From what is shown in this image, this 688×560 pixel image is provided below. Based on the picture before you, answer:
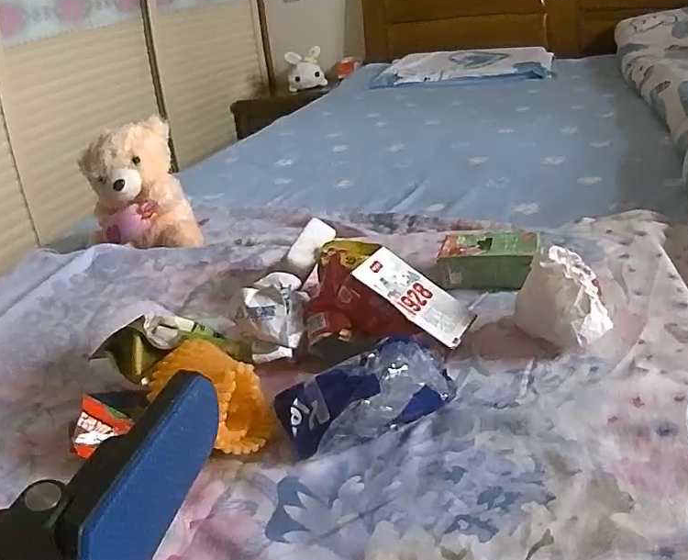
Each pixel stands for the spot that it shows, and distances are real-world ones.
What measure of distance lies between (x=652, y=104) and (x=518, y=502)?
1.280 metres

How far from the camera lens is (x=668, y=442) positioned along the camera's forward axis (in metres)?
0.267

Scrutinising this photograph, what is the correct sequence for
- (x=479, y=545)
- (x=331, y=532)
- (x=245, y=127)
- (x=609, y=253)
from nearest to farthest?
(x=479, y=545) < (x=331, y=532) < (x=609, y=253) < (x=245, y=127)

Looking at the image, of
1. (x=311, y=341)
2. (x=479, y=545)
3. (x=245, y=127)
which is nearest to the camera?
(x=479, y=545)

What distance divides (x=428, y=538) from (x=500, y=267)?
26.0 cm

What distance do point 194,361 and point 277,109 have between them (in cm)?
221.9

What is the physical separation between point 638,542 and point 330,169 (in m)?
1.048

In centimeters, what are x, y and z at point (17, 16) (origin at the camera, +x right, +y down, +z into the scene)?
(-108.2, -76.8, 143.8)

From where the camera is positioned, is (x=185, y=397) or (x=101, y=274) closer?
(x=185, y=397)

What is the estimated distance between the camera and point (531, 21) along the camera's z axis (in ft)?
6.900

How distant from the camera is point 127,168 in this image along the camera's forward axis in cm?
72.0

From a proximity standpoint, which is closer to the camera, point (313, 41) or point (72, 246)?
point (72, 246)

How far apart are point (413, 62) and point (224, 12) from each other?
970 mm

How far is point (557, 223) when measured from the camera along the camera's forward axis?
753mm

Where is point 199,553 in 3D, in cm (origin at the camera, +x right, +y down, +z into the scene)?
(-8.3, 14.7, 27.4)

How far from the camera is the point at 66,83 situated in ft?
5.515

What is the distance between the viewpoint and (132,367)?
33.9 cm

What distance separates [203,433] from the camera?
0.111 m

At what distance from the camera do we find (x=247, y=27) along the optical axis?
259.8cm

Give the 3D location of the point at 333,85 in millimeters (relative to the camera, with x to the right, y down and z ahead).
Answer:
(-65, -873, 2468)

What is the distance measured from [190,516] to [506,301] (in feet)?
0.952

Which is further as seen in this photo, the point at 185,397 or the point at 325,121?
the point at 325,121

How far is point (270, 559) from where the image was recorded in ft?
0.864
